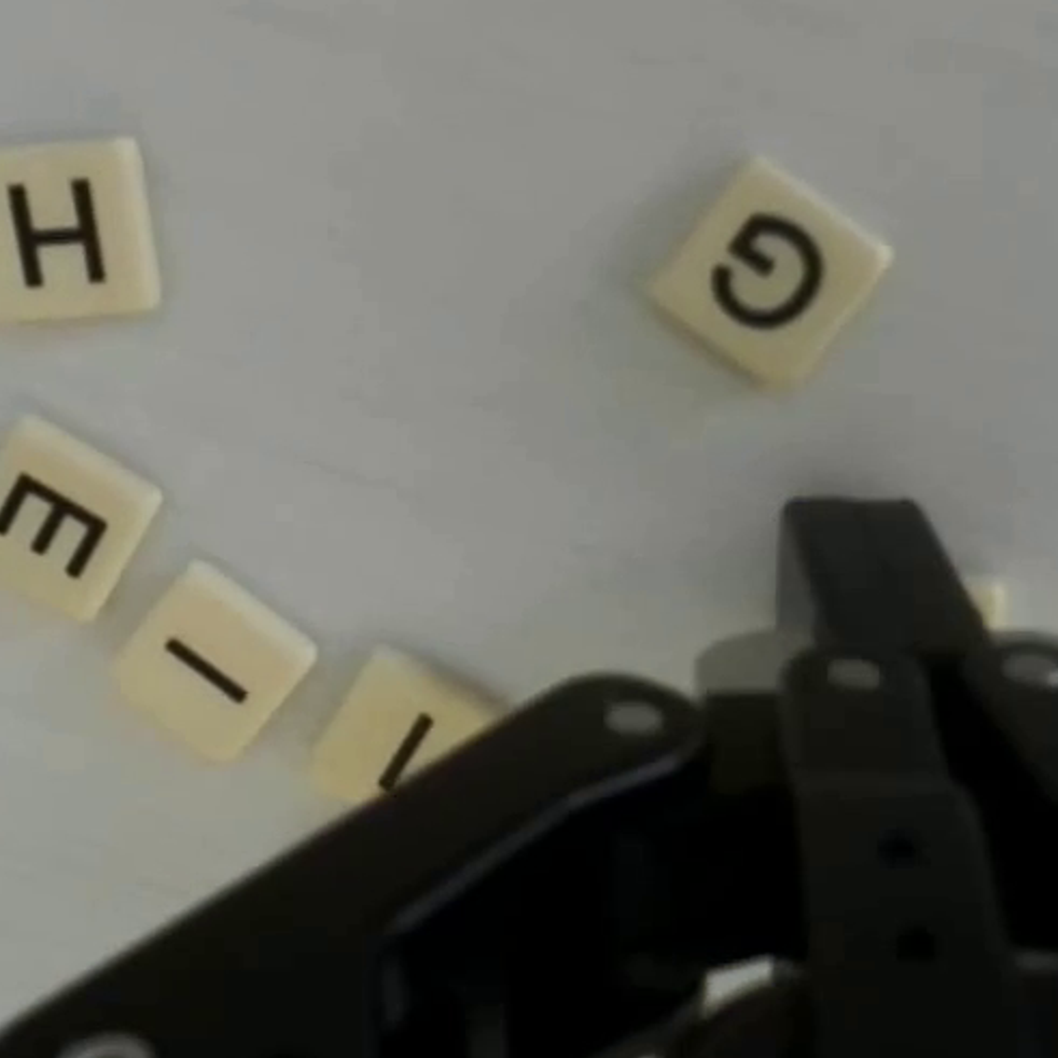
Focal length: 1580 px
Q1. Estimate the tile at column 766, row 285's real width, not how big it looks in the image. No need to be exact. Tell me briefly.
A1. Something like 19 millimeters.

Q2. From the camera, how far is the tile at column 766, row 285? No need to be exact. Tell me briefly.
A2. 166 millimeters or so.

